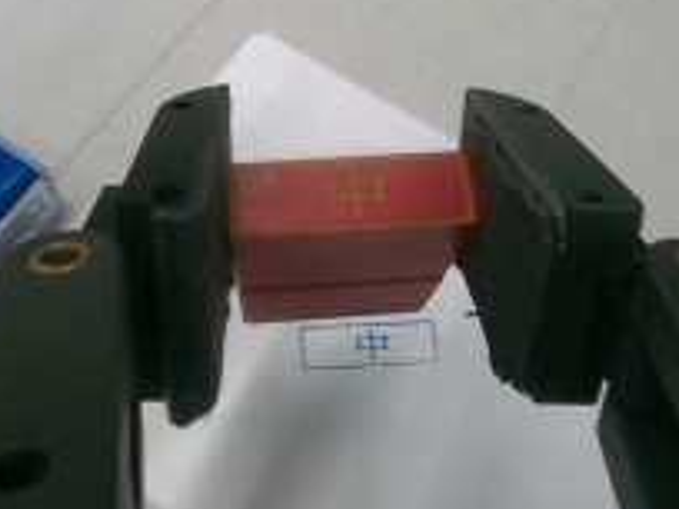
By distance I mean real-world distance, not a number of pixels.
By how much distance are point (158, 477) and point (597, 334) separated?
0.096 m

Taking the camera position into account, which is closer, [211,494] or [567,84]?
[211,494]

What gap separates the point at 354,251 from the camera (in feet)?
0.317

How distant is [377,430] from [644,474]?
8.2 centimetres

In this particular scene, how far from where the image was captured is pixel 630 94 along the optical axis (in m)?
0.193

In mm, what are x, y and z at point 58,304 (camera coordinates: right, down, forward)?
(-27, 5, 67)

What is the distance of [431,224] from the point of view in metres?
0.094

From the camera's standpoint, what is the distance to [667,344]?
0.232 ft

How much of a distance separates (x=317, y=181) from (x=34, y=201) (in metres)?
0.087

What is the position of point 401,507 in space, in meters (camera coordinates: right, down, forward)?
(0.012, 0.051, 0.149)

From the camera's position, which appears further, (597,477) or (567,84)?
(567,84)

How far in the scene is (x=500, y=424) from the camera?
158 millimetres

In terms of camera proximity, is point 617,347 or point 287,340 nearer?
point 617,347

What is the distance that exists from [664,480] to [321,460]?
0.283ft

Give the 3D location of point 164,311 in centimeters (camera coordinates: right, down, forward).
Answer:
(-2.0, 0.6, 8.0)

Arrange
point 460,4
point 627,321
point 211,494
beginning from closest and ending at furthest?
point 627,321, point 211,494, point 460,4

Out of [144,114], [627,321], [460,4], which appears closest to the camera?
[627,321]

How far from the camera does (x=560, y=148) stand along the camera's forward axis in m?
0.090

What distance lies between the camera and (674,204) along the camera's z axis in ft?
0.600

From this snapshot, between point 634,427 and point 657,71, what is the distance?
146 millimetres

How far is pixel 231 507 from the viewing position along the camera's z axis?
14.5 cm

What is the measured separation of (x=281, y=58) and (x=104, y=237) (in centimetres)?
11.8

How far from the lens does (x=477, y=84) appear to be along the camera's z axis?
0.189m
